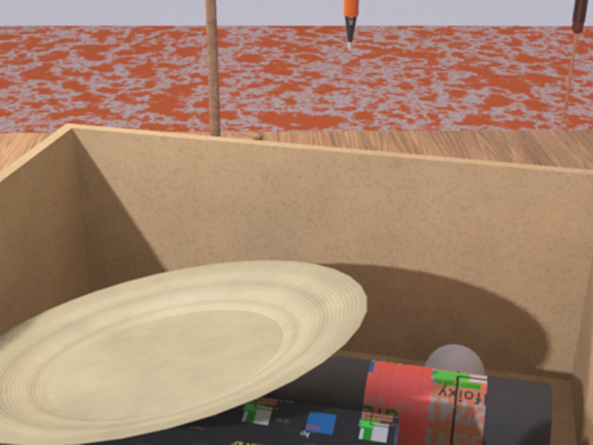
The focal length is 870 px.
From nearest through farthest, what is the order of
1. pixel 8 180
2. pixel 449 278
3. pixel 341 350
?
pixel 8 180
pixel 449 278
pixel 341 350

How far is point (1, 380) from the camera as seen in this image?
47.4 cm

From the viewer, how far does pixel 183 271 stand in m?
0.584

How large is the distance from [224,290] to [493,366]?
234 mm

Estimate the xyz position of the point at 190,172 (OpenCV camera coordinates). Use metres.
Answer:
(-0.079, -0.037, 0.648)

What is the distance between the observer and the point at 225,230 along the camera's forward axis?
66.2 centimetres

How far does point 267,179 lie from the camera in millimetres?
636

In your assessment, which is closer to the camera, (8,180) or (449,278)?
(8,180)

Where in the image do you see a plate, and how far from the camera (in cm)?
[154,352], 49.1 cm

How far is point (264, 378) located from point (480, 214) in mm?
257

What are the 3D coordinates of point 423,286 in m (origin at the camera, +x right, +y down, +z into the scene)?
(0.094, 0.047, 0.646)

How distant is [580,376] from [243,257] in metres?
0.260

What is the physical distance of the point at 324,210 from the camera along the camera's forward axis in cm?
63.7

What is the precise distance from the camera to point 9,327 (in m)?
0.593

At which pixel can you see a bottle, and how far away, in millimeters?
[431, 401], 543 millimeters

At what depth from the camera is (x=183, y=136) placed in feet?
2.097

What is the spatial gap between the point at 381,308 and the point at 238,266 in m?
0.140

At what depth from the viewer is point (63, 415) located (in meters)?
0.430
